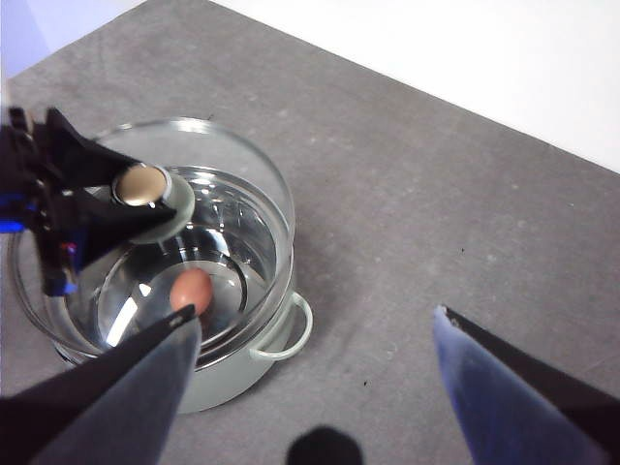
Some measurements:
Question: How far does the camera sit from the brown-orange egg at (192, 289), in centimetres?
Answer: ~45.8 cm.

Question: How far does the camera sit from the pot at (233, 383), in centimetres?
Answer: ~43.0 cm.

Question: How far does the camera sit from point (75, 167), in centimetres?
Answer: ~36.0 cm.

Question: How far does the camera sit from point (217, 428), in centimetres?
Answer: ~46.4 cm.

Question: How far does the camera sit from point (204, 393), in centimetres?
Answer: ~41.6 cm.

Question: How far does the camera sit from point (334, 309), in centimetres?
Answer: ~54.9 cm.

